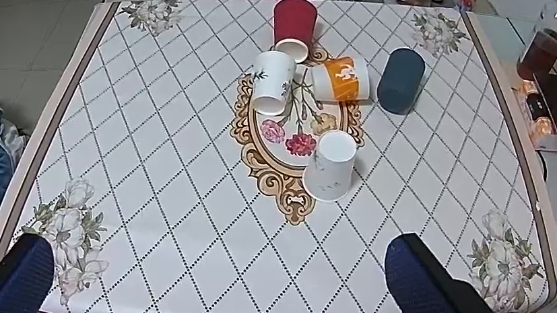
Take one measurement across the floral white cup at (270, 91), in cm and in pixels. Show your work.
Physical span ~ 11.1 cm
Edges: (267, 117), (277, 50)
Apparent span = sqrt((277 - 267)**2 + (117 - 50)**2) = 68 px
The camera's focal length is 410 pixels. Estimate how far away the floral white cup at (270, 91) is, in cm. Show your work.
Depth = focal length * physical span / apparent span = 410 * 11.1 / 68 = 66.9 cm
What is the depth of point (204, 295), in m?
0.489
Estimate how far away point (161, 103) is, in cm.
70.9
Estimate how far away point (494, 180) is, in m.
0.564
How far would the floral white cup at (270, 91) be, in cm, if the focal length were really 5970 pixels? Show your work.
Depth = focal length * physical span / apparent span = 5970 * 11.1 / 68 = 974.5 cm
